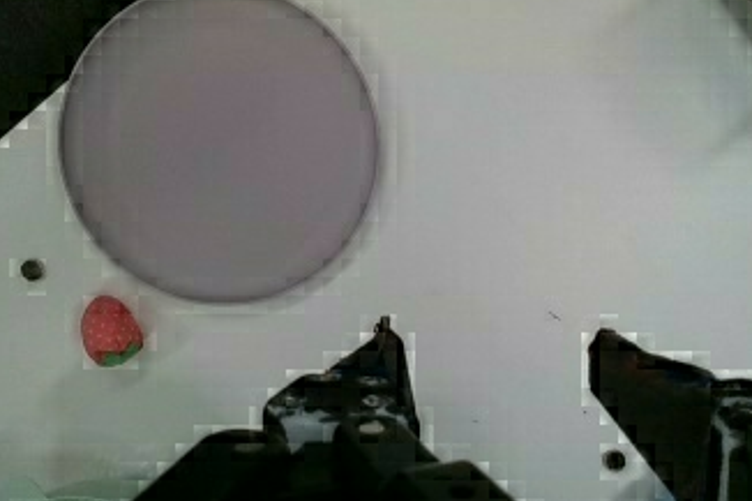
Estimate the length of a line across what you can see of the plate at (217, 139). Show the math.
Actual size: about 21.4 cm
Edge pixels: (61, 141), (377, 141)
Size in the image = 377 - 61 = 316 px
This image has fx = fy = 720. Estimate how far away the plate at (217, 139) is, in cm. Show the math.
Distance from the camera = focal length * actual size / size in the image = 720 * 21.4 / 316 = 48.8 cm
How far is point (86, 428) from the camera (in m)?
0.508
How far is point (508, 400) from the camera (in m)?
0.524
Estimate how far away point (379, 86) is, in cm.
50.5
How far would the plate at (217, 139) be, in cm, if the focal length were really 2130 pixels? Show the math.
Distance from the camera = focal length * actual size / size in the image = 2130 * 21.4 / 316 = 144.2 cm
